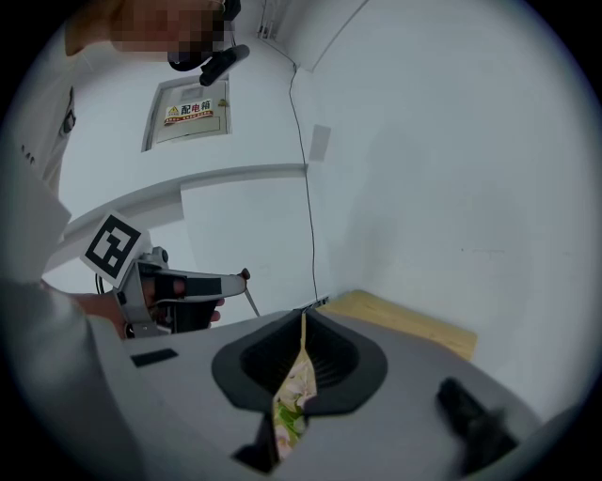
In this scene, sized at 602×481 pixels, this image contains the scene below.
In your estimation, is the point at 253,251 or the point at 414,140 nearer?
the point at 414,140

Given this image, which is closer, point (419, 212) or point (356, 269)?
point (419, 212)

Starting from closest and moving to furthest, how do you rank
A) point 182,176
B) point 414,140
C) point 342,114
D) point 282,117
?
point 414,140 < point 182,176 < point 342,114 < point 282,117

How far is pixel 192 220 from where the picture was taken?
1.833ft

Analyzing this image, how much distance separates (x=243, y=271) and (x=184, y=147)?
0.72 metres

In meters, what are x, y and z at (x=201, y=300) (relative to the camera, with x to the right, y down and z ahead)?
(-0.109, 0.067, 0.129)

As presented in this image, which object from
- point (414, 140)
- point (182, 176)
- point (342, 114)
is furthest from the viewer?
point (342, 114)

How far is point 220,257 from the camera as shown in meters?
0.62

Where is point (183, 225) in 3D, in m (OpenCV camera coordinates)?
(-0.620, -0.067, 0.618)

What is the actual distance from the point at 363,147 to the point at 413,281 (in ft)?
1.92

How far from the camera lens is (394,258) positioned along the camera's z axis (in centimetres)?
51.9

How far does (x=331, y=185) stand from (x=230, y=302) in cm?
83.1

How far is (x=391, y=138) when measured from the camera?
0.40m

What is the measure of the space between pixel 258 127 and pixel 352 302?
40.25 inches

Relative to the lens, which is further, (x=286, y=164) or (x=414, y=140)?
(x=286, y=164)

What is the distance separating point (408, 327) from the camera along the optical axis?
15.03 inches

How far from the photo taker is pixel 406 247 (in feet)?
1.51

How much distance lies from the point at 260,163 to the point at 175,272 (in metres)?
0.66

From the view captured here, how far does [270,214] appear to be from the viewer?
28.12 inches

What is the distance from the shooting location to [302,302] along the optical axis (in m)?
0.80

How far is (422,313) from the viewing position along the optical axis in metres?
0.41

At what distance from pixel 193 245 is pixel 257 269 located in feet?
1.08

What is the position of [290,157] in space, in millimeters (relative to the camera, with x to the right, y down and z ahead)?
(-63, -433, 693)
